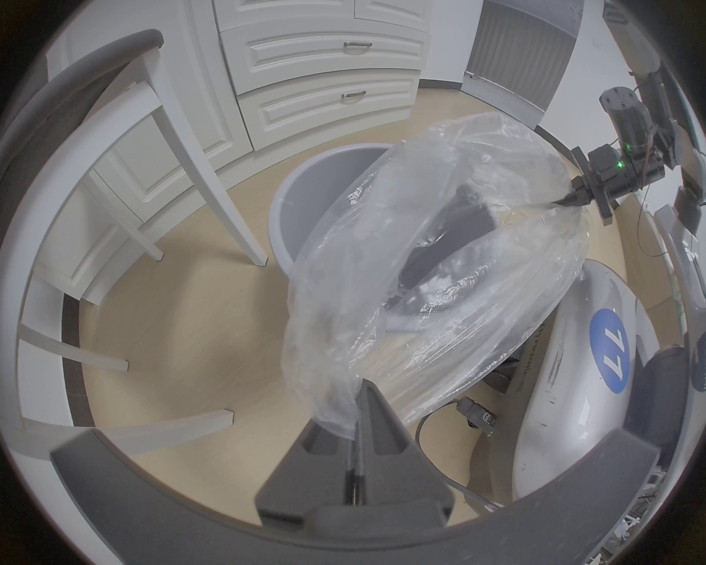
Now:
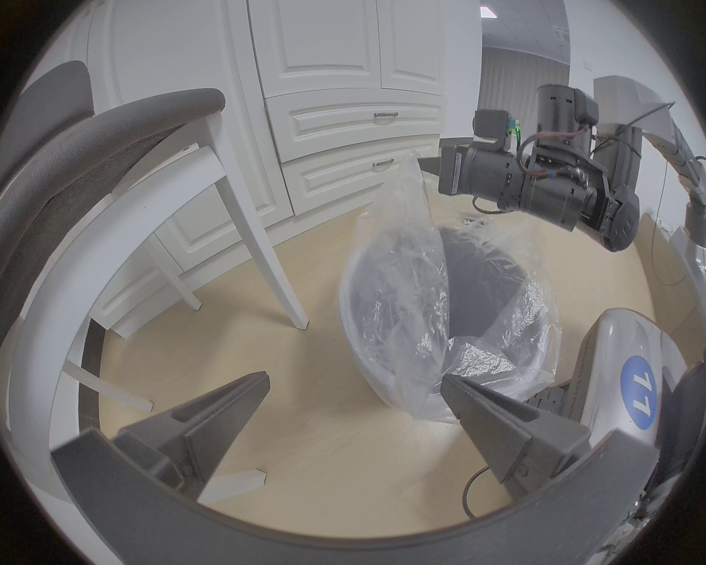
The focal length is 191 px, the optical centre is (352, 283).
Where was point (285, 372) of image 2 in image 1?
[245, 310]
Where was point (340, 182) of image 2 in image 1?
[304, 114]
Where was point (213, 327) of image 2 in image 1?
[176, 275]
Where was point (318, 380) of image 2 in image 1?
[277, 315]
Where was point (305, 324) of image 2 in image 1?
[264, 261]
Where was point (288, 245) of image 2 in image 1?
[249, 184]
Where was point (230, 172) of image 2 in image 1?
[167, 105]
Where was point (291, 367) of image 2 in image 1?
[251, 304]
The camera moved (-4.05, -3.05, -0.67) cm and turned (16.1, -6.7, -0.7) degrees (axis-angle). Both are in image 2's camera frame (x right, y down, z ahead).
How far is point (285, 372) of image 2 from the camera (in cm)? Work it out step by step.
Same point in image 1: (245, 310)
Lens distortion: too large to triangulate
Depth ≈ 36.3 cm
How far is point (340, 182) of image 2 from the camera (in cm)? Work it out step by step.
Same point in image 1: (304, 114)
Lens distortion: too large to triangulate
Depth ≈ 63.3 cm
